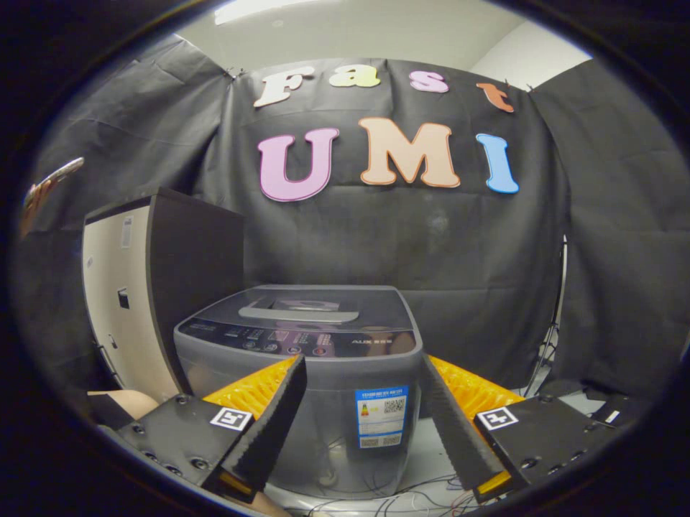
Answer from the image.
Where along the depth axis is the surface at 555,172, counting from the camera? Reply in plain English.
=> I'd say 657 mm.
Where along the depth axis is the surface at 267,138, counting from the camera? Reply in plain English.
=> I'd say 743 mm.
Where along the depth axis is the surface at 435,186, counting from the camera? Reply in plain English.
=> I'd say 688 mm.
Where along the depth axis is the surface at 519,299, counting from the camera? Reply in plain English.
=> I'd say 677 mm.
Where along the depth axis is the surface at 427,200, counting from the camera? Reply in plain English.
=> I'd say 690 mm.
